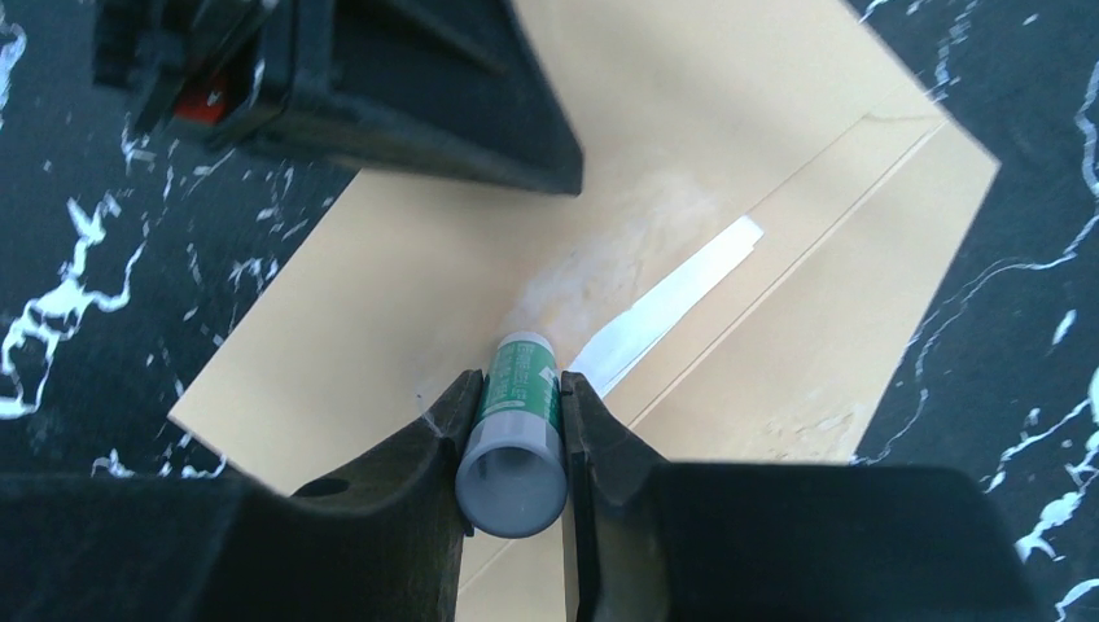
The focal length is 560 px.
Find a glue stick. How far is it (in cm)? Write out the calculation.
Pixel: (509, 485)
Opposite edges: (469, 439), (559, 432)
Apparent size = sqrt((559 - 469)^2 + (439 - 432)^2) = 90 px
Real size ≈ 1.7 cm
Depth = focal length * real size / apparent size = 560 * 1.7 / 90 = 10.6 cm
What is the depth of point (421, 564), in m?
0.07
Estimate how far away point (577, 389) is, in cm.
12.8
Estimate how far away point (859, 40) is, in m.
0.15
